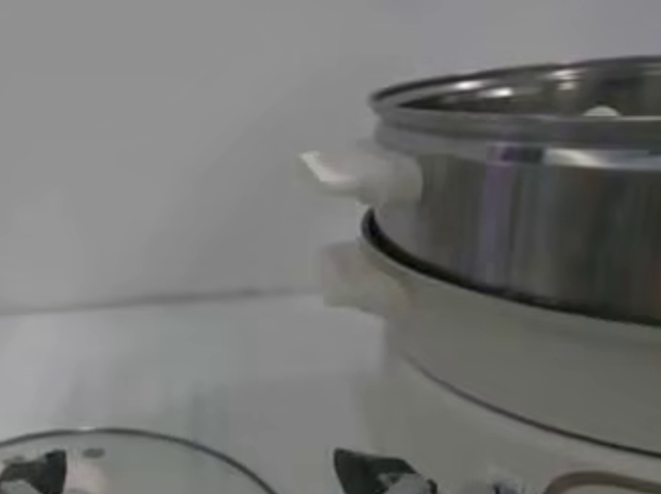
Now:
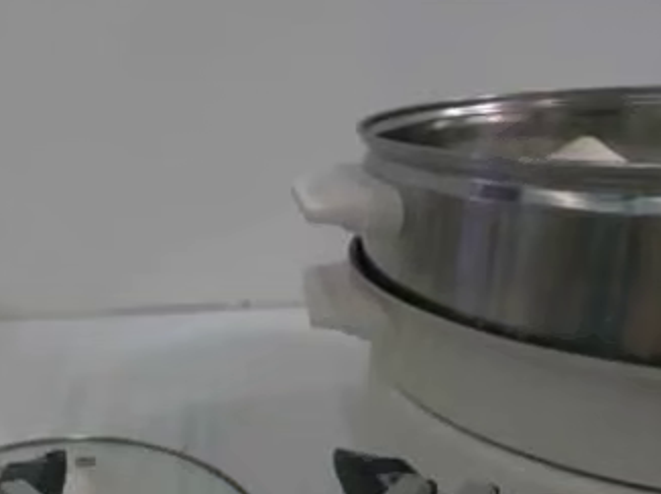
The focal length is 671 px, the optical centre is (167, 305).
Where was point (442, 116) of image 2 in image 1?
[453, 90]
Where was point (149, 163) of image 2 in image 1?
[148, 150]
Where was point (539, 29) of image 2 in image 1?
[543, 4]
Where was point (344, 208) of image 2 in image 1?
[359, 178]
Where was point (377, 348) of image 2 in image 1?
[392, 324]
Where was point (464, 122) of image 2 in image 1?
[475, 97]
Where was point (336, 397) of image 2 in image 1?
[346, 382]
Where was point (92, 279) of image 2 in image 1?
[92, 270]
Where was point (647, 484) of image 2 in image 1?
out of view
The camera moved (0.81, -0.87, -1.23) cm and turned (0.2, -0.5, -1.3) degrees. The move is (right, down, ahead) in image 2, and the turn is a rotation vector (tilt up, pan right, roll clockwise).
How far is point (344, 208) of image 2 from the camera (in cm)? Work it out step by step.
In image 1: (359, 178)
Lens distortion: small
With the camera's turn undone = (359, 178) rotated by (-0.2, 0.5, 1.3) degrees = (368, 185)
Parallax in x = 368 - 344 = 24 px
Pixels from centre = 368 - 167 = 201 px
Depth = (focal length * move right - pixels from centre * move ahead) / parallax = (671 * 0.81 - 201 * (-1.23)) / 24 = (543.51 - (-247.23)) / 24 = 790.74 / 24 = 32.9 cm
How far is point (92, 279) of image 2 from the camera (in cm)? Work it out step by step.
In image 1: (92, 270)
Lens distortion: small
With the camera's turn undone = (92, 270) rotated by (-0.2, 0.5, 1.3) degrees = (99, 271)
Parallax in y = 271 - 279 = -8 px, too small to triangulate
Depth by eye ≈ 71.3 cm
